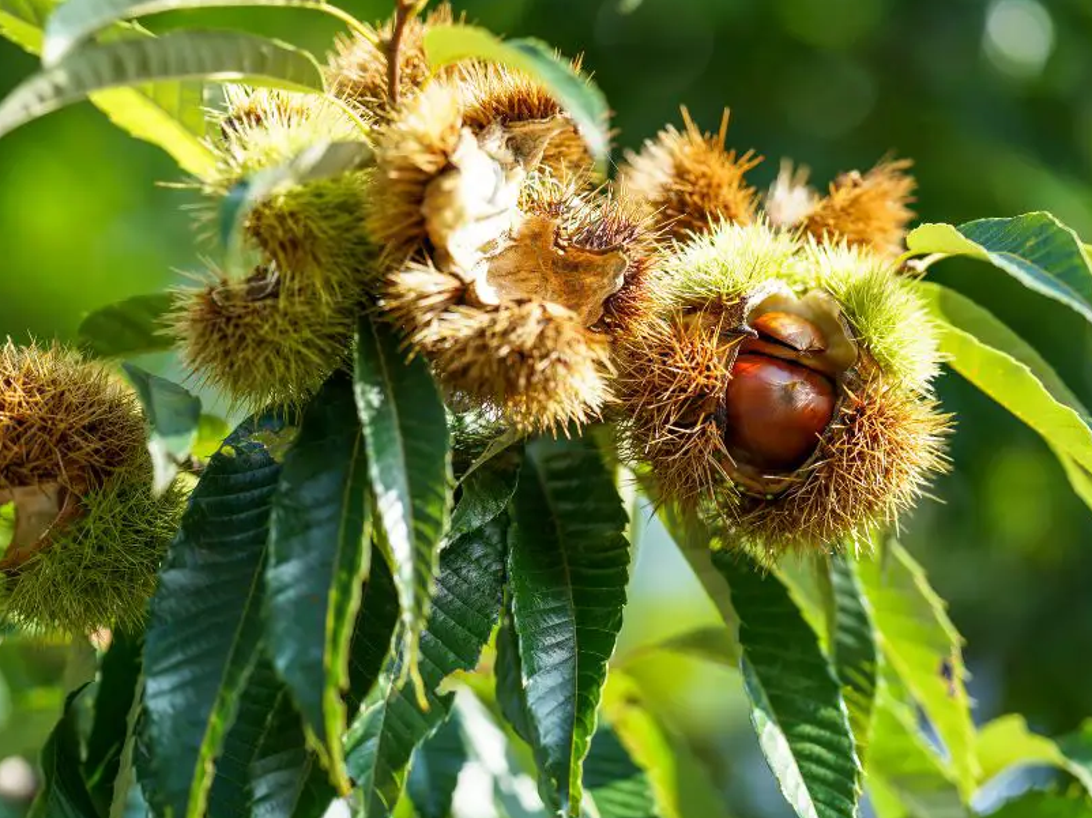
From this vantage point, how far off is the brown chestnut nut at column 776, row 413? No need to be exact.
roughly 19 in
Determine the distance from the spot at column 266, row 794 to the spiny burr husk at column 778, row 391. No need to be exact.
roughly 5 in
Range to the spiny burr husk at column 778, row 391? No need to be exact.
roughly 19 in
Distance between the sunlit leaf at column 207, row 629 and the brown chestnut nut at column 776, row 413 please
No need to be exact.
roughly 5 in
Estimate the camera's range to the spot at column 663, row 421. No need to be exact.
roughly 19 in
Can you measure the spot at column 196, row 603 to the spot at column 917, row 447? No need to be exact.
roughly 6 in
What distance is the sunlit leaf at column 207, row 629 from the camera at? No need to be exact.
roughly 18 in
Give the depth of the spot at column 917, row 447 relative to the camera. No need to be exact.
roughly 19 in
